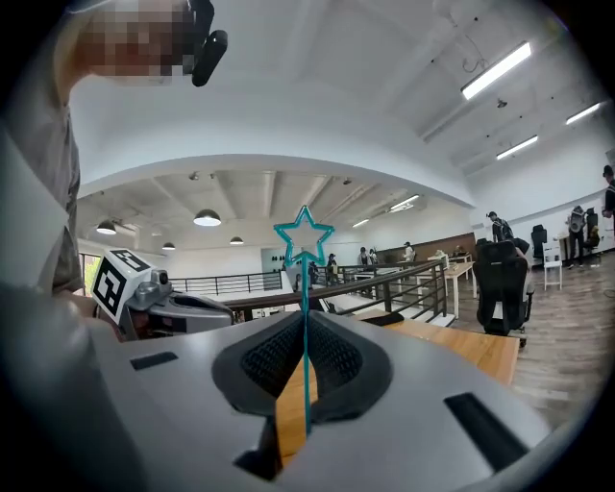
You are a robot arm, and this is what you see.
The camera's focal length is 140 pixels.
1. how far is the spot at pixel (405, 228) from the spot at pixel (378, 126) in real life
Looks like 191.7 in.
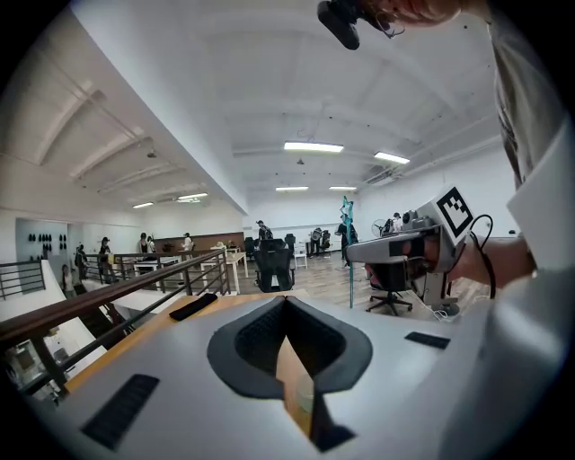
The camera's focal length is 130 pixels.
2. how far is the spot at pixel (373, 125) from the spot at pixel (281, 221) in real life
Looks like 181.5 in.
